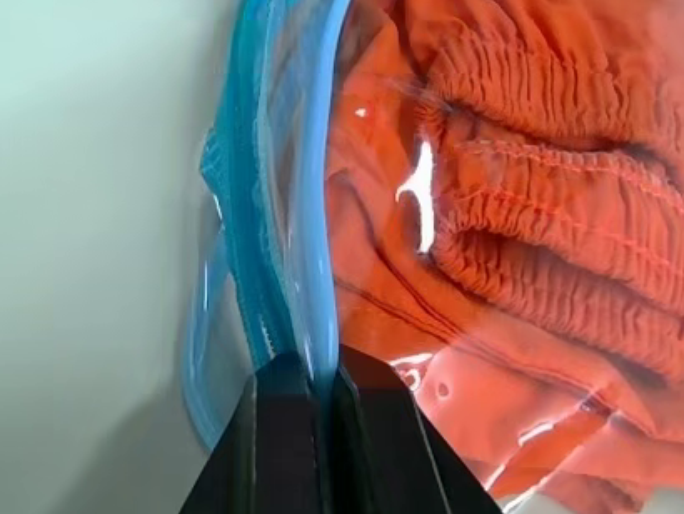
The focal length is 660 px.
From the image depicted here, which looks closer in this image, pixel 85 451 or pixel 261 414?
pixel 261 414

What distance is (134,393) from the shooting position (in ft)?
0.376

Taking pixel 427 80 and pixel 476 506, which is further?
pixel 427 80

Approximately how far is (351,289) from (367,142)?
0.029 metres

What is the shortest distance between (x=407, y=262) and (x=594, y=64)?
0.205 feet

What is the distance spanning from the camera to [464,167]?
0.419 feet

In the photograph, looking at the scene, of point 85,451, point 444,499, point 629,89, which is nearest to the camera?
point 444,499

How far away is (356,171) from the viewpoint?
0.412ft

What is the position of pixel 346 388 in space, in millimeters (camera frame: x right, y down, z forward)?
(0, 15, 77)

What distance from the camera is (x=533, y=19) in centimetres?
15.2

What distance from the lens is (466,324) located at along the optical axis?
0.122 metres

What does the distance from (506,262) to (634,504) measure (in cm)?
5.3

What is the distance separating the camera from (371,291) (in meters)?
0.119

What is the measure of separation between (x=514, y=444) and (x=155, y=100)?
0.355ft

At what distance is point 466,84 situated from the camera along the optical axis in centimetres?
13.5

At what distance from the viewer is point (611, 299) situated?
13.1cm

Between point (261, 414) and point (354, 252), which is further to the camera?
point (354, 252)

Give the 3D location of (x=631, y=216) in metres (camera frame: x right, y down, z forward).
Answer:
(0.054, -0.007, 0.133)

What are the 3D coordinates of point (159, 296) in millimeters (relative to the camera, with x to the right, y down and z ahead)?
(-36, 8, 127)

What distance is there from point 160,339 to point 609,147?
9.7 centimetres

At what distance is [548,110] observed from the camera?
0.451ft

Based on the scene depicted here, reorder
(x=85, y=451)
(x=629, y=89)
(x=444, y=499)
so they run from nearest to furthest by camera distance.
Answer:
(x=444, y=499) < (x=85, y=451) < (x=629, y=89)
